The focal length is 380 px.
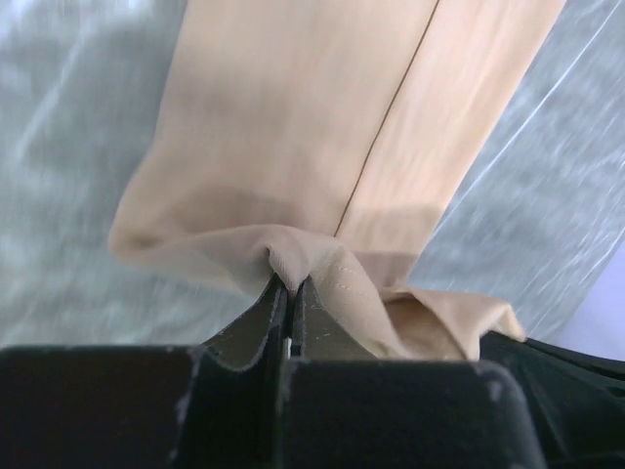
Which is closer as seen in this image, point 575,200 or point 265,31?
point 265,31

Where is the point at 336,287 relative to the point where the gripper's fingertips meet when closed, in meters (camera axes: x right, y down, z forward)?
(0.017, 0.004, 0.013)

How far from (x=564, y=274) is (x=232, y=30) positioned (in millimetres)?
535

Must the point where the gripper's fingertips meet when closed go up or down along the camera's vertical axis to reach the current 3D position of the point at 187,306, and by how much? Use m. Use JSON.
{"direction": "down", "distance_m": 0.023}

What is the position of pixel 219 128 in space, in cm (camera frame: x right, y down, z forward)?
(-4.4, -5.2, 18.3)

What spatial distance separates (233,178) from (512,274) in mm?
357

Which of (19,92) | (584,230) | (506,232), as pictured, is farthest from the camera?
(584,230)

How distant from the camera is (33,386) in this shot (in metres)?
0.032

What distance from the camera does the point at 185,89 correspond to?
0.167 m

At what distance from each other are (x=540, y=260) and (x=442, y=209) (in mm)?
231

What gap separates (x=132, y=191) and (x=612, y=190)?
21.36 inches

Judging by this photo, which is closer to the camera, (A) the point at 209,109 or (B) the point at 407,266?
(A) the point at 209,109

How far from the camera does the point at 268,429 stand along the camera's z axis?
66 millimetres

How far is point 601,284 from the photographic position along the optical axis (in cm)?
61.8

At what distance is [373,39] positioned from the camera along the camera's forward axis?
20.3 centimetres

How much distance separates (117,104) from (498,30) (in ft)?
0.769

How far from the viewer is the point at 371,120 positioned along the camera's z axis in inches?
8.94

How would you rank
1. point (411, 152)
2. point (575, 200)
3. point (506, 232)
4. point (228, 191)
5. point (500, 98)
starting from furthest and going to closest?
point (575, 200), point (506, 232), point (500, 98), point (411, 152), point (228, 191)

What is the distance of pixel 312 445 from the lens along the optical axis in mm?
29

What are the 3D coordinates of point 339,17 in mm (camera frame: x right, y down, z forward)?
(14, -109, 188)

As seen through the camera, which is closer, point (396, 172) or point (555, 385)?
point (555, 385)

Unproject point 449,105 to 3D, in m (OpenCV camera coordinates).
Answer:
(0.092, -0.088, 0.253)

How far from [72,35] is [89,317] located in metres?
0.130

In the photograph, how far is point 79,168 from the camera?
160 millimetres

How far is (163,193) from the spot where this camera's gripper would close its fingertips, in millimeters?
82

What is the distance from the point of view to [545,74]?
294 millimetres

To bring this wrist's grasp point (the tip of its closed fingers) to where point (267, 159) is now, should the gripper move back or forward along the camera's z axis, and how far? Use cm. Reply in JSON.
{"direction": "forward", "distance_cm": 5.4}
